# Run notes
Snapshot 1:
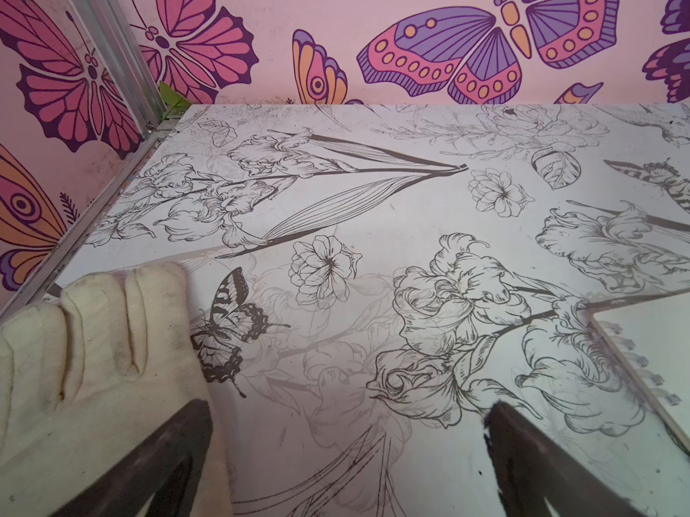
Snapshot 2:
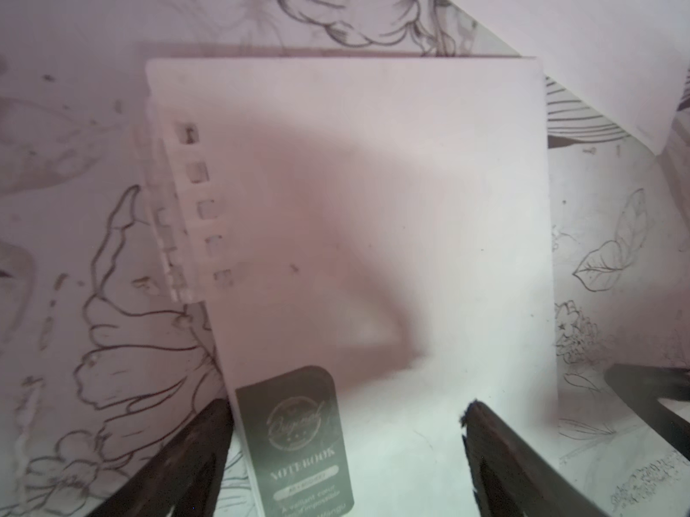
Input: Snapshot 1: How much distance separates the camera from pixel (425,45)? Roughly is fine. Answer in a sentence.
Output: Measured from the camera, pixel (425,45) is 0.35 m away.
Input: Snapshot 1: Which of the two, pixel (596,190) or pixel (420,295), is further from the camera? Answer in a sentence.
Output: As for pixel (596,190) and pixel (420,295), the farther away is pixel (596,190).
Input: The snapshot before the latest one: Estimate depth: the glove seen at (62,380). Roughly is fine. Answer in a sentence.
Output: The glove seen at (62,380) has a depth from the camera of 0.16 m.
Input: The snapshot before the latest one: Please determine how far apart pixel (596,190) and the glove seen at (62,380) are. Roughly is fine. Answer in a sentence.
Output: The glove seen at (62,380) lies at a distance from pixel (596,190) of about 0.41 m.
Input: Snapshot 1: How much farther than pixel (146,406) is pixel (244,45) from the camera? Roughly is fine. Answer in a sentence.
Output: From the viewpoint, pixel (244,45) is farther than pixel (146,406) by approximately 0.22 m.
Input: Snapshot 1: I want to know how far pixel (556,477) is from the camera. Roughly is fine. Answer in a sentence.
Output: The estimated depth of pixel (556,477) from the camera is 0.07 m.
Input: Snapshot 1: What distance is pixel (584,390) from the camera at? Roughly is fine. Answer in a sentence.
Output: The distance between the lens and pixel (584,390) is 0.16 m.
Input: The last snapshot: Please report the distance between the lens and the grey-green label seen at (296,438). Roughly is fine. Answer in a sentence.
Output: The estimated depth of the grey-green label seen at (296,438) from the camera is 0.10 m.
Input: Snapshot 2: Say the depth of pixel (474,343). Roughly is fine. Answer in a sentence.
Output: Pixel (474,343) sits 0.13 m from the camera.
